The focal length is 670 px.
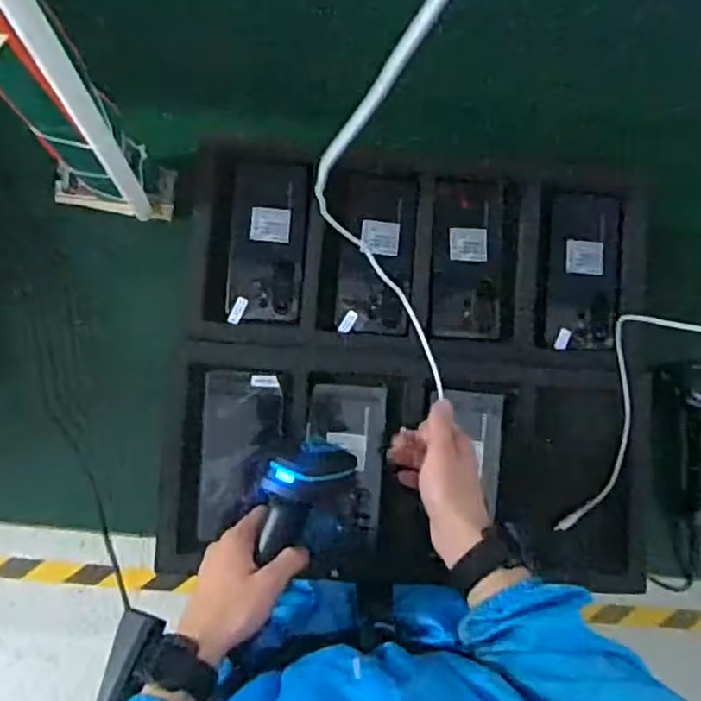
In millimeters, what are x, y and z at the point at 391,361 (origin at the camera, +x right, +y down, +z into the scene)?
(42, 11, 694)

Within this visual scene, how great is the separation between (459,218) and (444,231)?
2.2 cm

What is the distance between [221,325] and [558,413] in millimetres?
357

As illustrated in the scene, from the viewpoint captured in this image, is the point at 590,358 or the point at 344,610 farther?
the point at 590,358

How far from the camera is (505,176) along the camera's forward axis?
2.407ft

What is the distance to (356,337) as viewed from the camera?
28.05 inches

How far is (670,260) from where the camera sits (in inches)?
28.02

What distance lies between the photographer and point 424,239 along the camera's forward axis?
0.73 m

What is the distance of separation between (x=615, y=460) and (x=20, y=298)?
2.009 ft

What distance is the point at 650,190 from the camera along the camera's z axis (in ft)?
2.29

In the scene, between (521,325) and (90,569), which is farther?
(90,569)

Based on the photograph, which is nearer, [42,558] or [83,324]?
[83,324]

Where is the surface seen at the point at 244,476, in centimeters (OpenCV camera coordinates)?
(-10.4, 12.4, 66.2)

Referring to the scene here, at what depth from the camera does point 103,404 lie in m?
0.64

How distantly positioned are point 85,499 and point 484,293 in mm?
453

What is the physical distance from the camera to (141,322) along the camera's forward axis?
674 mm

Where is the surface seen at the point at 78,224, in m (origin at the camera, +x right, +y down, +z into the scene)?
(-0.285, -0.132, 0.708)

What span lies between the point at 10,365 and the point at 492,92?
55.4 cm

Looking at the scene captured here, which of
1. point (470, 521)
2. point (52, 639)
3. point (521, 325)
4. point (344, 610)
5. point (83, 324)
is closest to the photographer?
point (470, 521)

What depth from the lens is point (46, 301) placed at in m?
0.66

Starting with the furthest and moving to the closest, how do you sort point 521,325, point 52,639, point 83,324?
point 52,639, point 521,325, point 83,324

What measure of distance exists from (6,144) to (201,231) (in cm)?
21.9

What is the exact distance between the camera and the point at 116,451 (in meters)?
0.64
